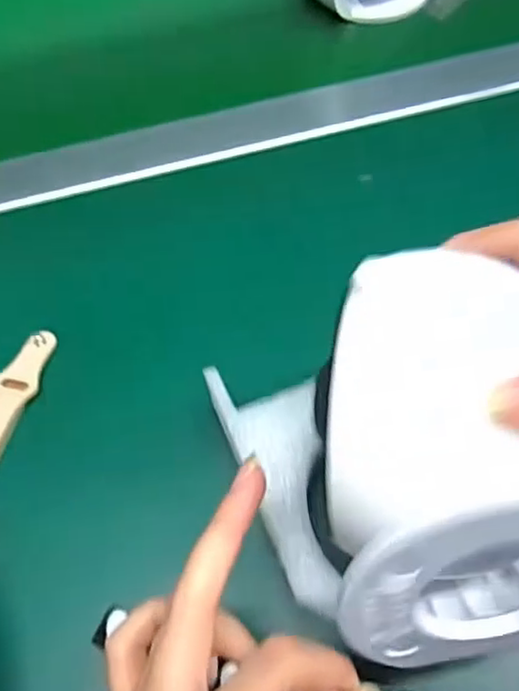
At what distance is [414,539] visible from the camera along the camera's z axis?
0.153m

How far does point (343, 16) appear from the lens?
0.434 m

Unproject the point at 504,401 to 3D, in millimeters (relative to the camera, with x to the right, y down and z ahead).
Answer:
(63, 14, 160)

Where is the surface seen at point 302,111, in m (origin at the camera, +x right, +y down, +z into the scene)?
(0.033, -0.172, 0.465)

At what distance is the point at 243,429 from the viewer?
0.263 metres

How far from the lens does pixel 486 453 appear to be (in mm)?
178

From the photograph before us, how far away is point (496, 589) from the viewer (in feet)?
0.714

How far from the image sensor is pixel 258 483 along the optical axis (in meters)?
0.200

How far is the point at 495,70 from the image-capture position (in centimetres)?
51.5

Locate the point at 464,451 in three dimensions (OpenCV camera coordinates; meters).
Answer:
(0.059, 0.030, 0.178)

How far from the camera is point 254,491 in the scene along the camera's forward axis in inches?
7.81

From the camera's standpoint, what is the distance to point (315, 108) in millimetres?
470
